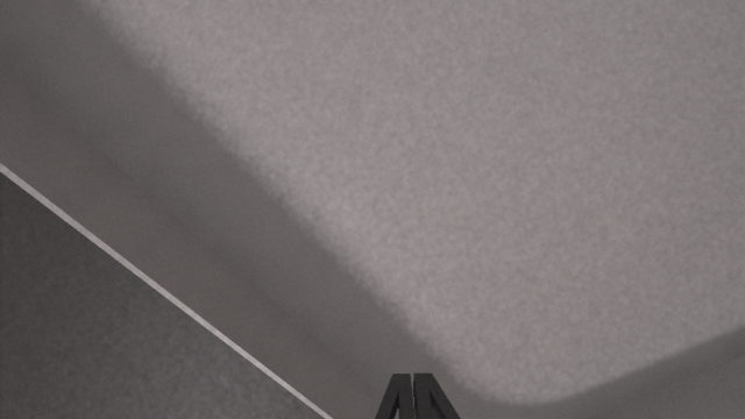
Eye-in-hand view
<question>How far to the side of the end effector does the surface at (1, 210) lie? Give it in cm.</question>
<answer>Estimate: 12.1 cm left.</answer>
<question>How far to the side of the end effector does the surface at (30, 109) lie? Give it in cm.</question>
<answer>Estimate: 9.4 cm left.</answer>
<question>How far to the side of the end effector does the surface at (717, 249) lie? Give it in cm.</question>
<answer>Estimate: 11.2 cm right.</answer>
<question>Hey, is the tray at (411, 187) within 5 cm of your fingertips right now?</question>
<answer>No</answer>
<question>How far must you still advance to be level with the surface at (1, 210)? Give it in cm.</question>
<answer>About 7.2 cm along the axis.</answer>
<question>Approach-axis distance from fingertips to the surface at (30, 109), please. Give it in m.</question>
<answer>Around 0.063 m to go.</answer>
